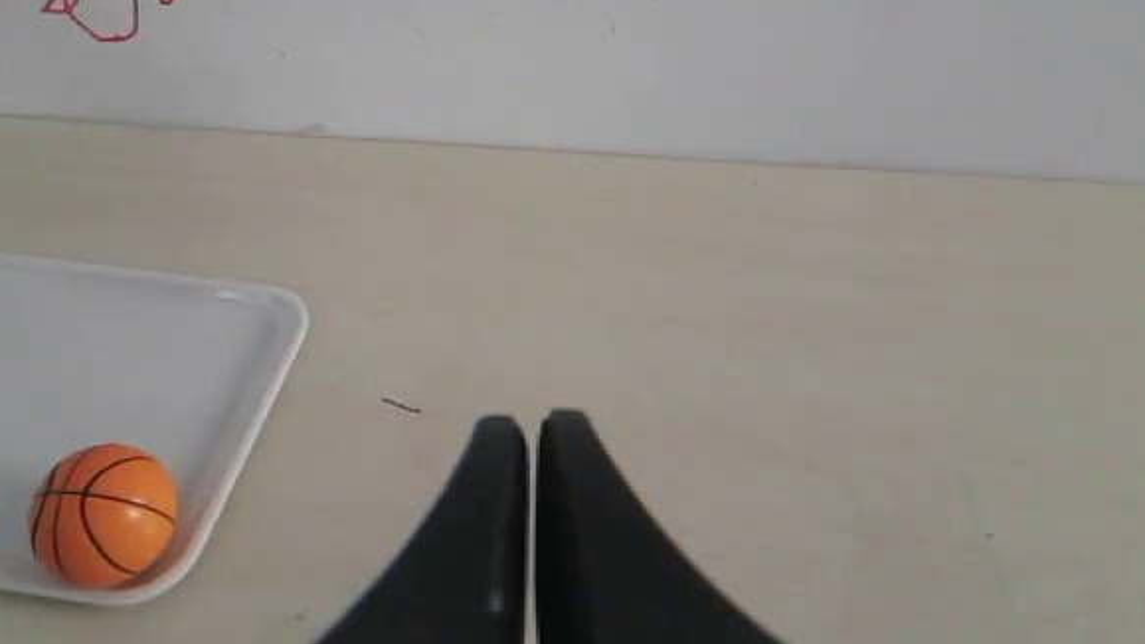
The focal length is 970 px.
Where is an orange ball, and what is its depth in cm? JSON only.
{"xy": [101, 514], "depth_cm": 40.4}
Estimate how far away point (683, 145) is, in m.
0.674
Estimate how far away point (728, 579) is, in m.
0.441
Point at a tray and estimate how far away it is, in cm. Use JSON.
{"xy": [24, 362], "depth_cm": 53.6}
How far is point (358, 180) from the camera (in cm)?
66.4
